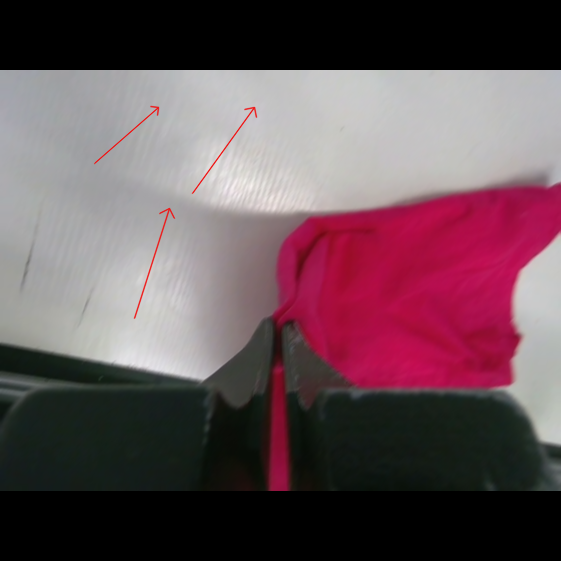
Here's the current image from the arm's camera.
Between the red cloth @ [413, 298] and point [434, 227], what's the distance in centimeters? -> 6.6
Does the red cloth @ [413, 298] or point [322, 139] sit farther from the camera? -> red cloth @ [413, 298]
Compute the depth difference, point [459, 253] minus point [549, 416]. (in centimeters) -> -19.7
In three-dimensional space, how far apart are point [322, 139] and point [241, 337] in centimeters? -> 17.1
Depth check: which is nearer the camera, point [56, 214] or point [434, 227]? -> point [56, 214]
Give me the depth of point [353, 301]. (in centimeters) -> 30.5
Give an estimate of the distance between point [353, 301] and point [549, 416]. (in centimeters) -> 43.5
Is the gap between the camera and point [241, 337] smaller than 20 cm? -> no
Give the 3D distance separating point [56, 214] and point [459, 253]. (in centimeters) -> 32.2
